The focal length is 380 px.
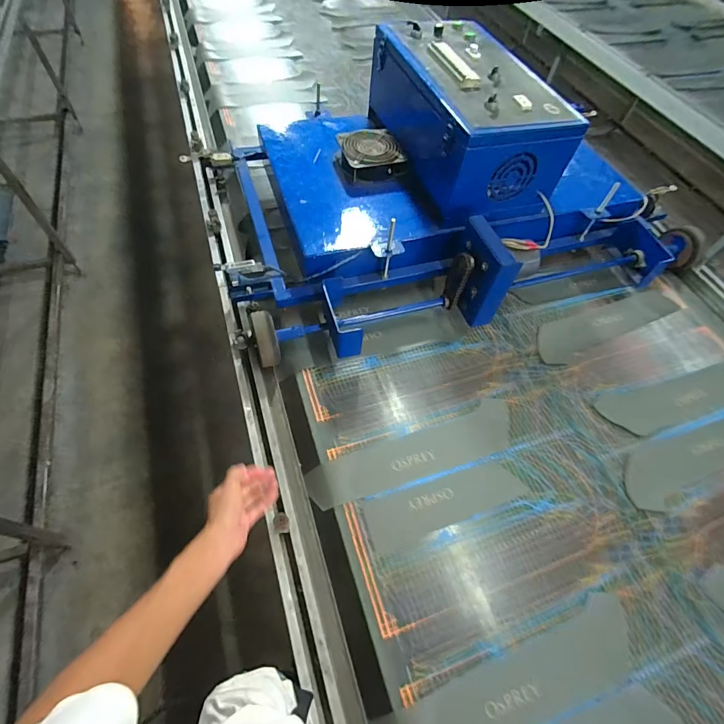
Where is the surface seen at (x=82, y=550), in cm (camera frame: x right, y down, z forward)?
(-97.3, 65.8, 132.9)

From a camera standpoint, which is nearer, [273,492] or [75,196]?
[273,492]

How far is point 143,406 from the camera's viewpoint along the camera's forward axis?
1.62 metres

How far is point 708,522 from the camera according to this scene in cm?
75.4

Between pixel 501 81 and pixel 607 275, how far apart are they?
587 mm

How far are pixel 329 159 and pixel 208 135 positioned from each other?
0.61m

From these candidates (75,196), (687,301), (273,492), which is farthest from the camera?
(75,196)

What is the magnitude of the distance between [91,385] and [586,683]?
1.80 m

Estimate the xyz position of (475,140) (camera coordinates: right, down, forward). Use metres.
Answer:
(0.218, -0.425, 0.738)

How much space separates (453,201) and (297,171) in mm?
415

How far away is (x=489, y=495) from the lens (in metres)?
0.75

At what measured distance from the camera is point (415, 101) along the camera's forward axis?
89.1cm

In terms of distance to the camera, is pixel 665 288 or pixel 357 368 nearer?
pixel 357 368

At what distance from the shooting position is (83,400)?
1511 mm

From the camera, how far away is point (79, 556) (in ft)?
4.33

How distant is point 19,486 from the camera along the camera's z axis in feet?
4.83

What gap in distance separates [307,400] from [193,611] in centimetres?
44.1

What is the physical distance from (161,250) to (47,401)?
98.6 centimetres

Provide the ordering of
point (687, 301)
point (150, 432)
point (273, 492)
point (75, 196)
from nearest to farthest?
point (273, 492), point (687, 301), point (150, 432), point (75, 196)

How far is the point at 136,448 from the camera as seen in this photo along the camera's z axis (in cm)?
155.4

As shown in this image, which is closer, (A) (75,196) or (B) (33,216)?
(B) (33,216)

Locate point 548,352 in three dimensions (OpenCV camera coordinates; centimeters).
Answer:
(45.4, -2.2, 93.4)

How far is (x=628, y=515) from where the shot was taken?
2.449 feet
